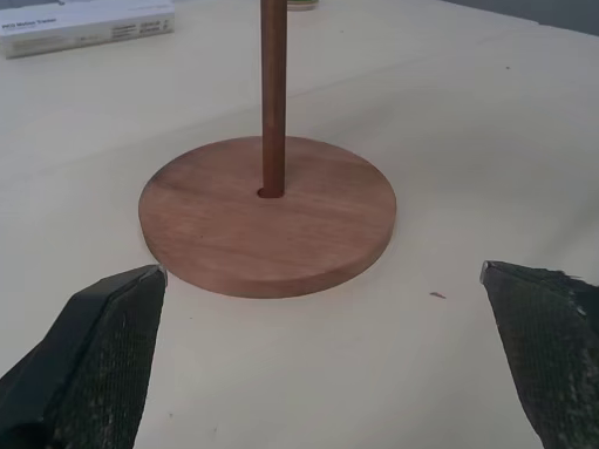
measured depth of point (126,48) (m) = 0.479
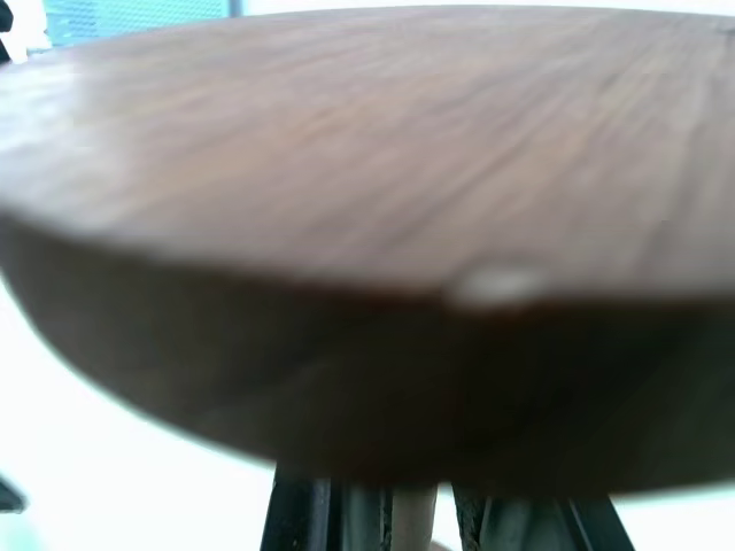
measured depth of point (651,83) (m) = 0.091
